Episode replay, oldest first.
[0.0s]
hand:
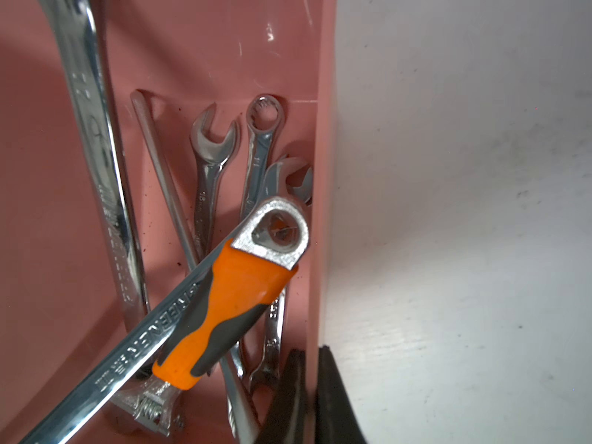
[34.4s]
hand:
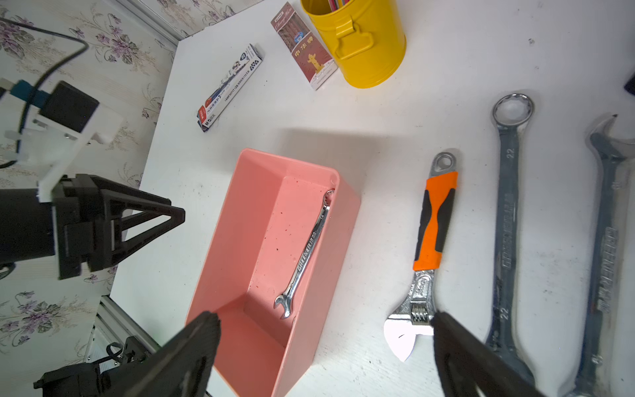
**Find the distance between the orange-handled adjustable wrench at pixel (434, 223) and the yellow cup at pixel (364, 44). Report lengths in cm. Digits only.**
19.4

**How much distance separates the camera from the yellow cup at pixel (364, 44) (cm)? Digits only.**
24.4

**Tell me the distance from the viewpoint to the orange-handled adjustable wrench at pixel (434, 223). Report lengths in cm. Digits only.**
22.6

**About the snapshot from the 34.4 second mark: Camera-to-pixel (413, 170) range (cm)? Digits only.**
26.0

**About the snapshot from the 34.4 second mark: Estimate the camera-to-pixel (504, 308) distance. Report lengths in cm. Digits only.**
19.5

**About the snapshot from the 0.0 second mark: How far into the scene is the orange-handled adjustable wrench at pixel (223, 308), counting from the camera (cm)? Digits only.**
9.6

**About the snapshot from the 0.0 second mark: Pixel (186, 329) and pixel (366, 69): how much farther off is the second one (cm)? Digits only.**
4.5

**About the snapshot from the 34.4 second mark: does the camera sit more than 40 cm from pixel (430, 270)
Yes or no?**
no

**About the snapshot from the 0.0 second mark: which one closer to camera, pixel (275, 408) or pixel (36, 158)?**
pixel (275, 408)

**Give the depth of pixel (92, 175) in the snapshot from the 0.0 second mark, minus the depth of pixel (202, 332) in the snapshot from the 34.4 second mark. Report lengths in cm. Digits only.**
3.5

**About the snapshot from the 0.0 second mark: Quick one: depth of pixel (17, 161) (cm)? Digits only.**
12.7

